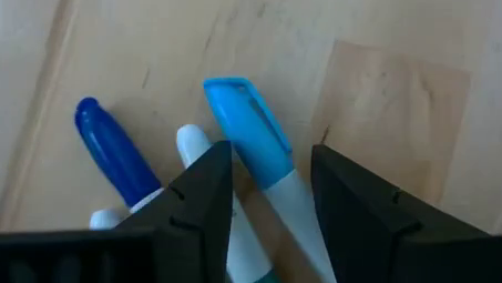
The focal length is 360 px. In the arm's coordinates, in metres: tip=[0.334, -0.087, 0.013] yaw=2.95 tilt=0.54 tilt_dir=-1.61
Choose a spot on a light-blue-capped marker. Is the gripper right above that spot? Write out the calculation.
Light-blue-capped marker: pixel (247, 124)
Spot straight below the gripper: (275, 159)
Gap right in the image ~ -0.008 m
Gap up in the image ~ 0.011 m
Image right, in the arm's axes = (cos(yaw), sin(yaw)) = (cos(2.95), sin(2.95)) = (-0.982, 0.190)
Image up, in the arm's axes = (-sin(yaw), cos(yaw)) = (-0.190, -0.982)
Move = gap right * image right + gap up * image up = -0.008 * (-0.982, 0.190) + 0.011 * (-0.190, -0.982) = (0.006, -0.012) m
Target = tip + move = (0.334, -0.087) + (0.006, -0.012) = (0.340, -0.099) m
Length of the move = sqrt(0.006**2 + (-0.012)**2) = 0.013 m
Lined up (within 0.02 m)? 0.013 < 0.02, so yes
